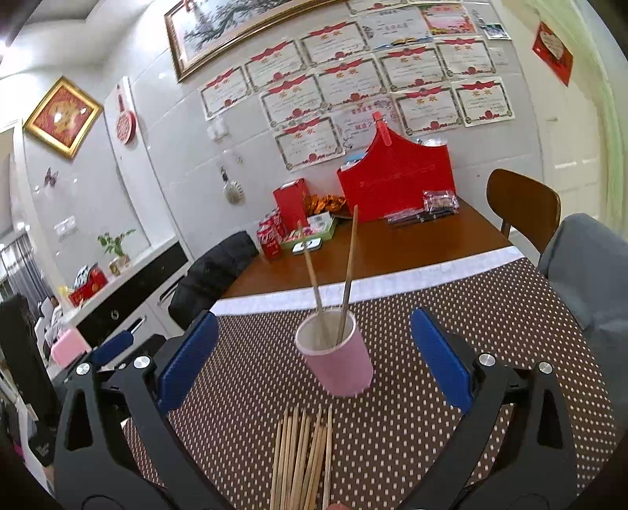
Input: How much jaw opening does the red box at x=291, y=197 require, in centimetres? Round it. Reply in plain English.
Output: For the red box at x=291, y=197, the width is 12 centimetres.
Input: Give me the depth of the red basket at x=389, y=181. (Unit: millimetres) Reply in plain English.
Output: The depth of the red basket at x=389, y=181 is 791 millimetres.
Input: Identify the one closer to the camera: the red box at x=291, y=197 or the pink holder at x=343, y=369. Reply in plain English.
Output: Of the red box at x=291, y=197 and the pink holder at x=343, y=369, the lower depth value goes to the pink holder.
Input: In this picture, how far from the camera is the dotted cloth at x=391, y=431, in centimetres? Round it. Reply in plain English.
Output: The dotted cloth at x=391, y=431 has a depth from the camera of 22 centimetres.
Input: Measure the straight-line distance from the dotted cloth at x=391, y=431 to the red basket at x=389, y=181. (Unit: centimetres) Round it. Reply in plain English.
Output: The dotted cloth at x=391, y=431 and the red basket at x=389, y=181 sit about 74 centimetres from each other.
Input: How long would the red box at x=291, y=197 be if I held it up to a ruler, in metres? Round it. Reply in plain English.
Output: Tip to tip, the red box at x=291, y=197 measures about 0.17 metres.
